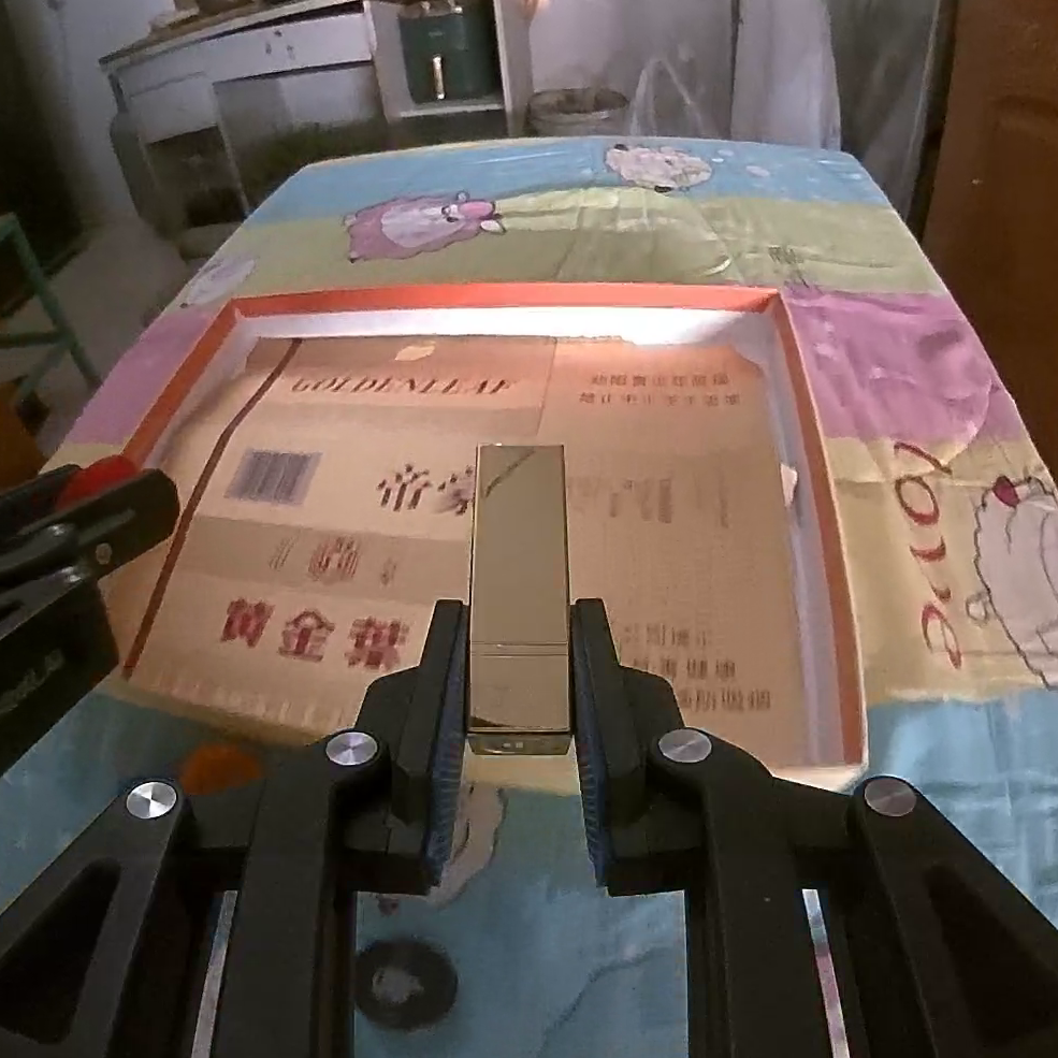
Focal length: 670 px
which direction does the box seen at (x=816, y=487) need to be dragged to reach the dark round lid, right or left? left
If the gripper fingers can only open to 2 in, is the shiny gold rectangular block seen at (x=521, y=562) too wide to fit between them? No.
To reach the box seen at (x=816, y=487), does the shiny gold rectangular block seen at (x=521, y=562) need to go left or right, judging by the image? right
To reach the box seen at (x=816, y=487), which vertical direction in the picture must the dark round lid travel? up
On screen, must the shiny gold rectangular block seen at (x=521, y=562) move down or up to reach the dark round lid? down
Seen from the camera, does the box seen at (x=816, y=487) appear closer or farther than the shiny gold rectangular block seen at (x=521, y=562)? farther
